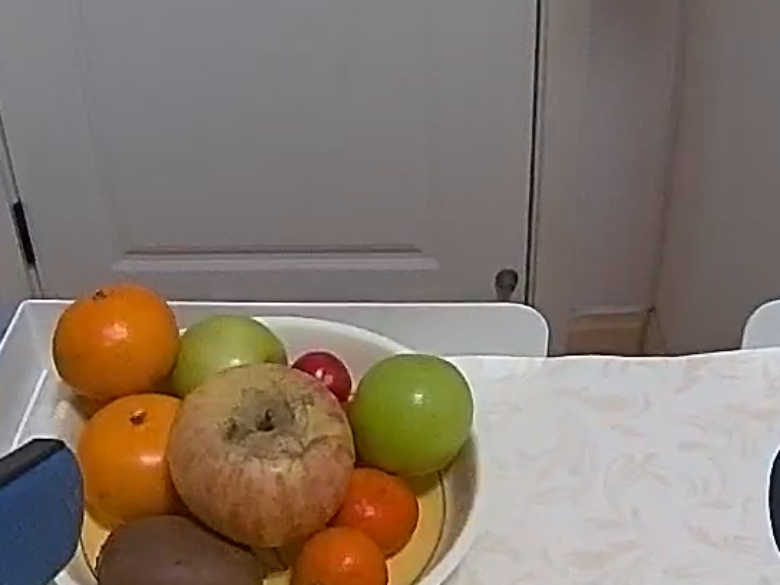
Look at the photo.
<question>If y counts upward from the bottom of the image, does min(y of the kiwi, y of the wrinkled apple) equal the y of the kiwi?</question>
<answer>Yes.</answer>
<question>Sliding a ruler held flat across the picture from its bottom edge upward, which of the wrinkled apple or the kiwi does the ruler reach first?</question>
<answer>The kiwi.</answer>
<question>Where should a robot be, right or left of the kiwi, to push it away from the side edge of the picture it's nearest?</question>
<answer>Left.</answer>
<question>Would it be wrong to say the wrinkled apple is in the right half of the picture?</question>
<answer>Yes.</answer>
